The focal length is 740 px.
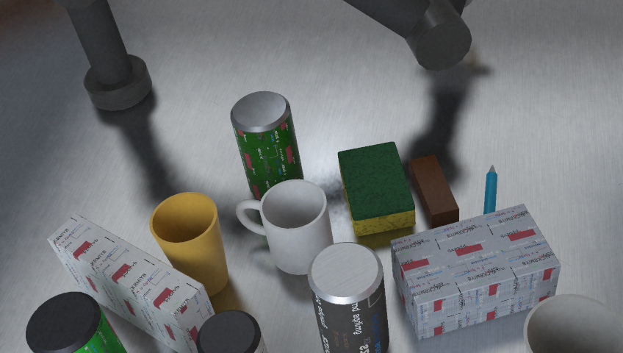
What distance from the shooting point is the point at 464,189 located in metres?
0.849

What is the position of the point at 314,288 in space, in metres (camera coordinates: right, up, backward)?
(0.002, -0.096, -0.637)

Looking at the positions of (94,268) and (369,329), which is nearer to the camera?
(369,329)

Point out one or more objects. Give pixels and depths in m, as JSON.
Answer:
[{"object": "can", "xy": [350, 298], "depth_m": 0.624}, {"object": "box", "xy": [133, 283], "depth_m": 0.700}, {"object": "mug", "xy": [291, 213], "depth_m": 0.823}, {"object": "cup", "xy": [186, 226], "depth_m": 0.781}]

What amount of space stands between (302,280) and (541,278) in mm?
245

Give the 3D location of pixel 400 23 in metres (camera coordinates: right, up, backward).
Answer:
(0.102, 0.175, -0.850)

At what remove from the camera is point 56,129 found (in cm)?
101.3

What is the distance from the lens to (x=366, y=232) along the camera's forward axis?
81.7cm

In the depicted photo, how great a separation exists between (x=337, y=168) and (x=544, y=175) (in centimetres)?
24.0

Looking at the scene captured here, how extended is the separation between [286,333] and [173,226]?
160 mm

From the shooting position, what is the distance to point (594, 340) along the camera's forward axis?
660mm

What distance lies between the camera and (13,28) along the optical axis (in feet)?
3.938

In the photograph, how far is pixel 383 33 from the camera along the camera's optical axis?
1.068m

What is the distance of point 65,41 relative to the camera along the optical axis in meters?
1.156

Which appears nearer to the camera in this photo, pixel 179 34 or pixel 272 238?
pixel 272 238

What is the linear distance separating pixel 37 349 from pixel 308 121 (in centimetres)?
45.8

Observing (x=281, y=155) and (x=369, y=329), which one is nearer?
(x=369, y=329)

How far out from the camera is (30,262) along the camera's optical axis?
856mm
